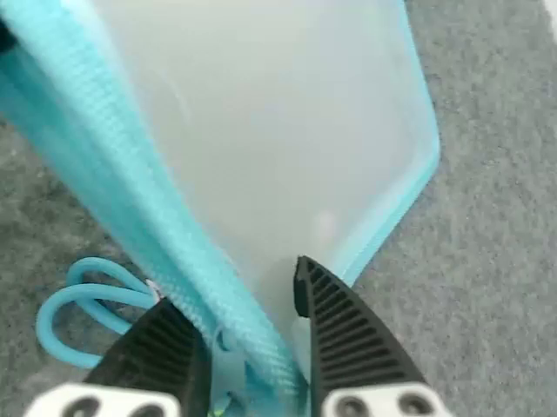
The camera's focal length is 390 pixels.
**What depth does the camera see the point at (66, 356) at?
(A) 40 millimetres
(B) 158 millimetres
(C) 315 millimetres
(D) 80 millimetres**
(B)

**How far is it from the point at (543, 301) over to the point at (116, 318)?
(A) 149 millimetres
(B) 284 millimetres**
(B)

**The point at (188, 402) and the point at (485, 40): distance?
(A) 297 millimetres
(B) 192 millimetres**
(A)

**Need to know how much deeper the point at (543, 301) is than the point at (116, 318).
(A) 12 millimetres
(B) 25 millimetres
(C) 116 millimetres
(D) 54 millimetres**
(C)

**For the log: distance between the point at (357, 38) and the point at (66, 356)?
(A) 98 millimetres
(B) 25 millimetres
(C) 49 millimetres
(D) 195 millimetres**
(D)

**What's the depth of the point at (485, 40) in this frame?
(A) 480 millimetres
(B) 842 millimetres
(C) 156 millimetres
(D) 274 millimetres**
(D)

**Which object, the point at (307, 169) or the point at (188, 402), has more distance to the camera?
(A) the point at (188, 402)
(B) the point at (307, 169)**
(B)

